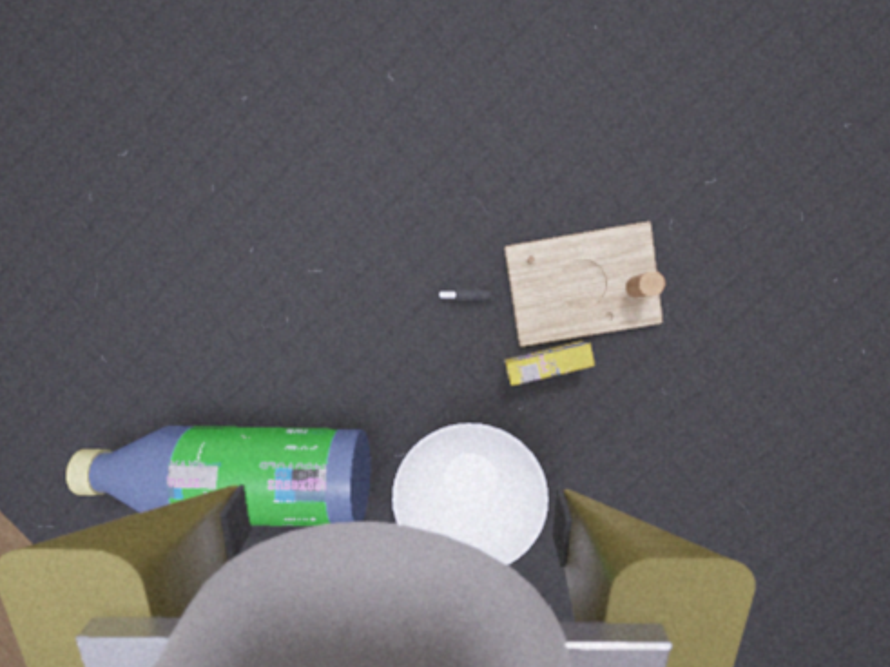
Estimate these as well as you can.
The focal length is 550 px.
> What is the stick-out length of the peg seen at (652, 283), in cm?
3
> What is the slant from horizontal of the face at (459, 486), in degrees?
1
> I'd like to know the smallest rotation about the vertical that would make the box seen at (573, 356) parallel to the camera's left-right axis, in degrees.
14
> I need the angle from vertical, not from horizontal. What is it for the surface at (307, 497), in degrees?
83
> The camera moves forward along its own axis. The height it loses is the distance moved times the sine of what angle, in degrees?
86
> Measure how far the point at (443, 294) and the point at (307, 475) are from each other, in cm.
15
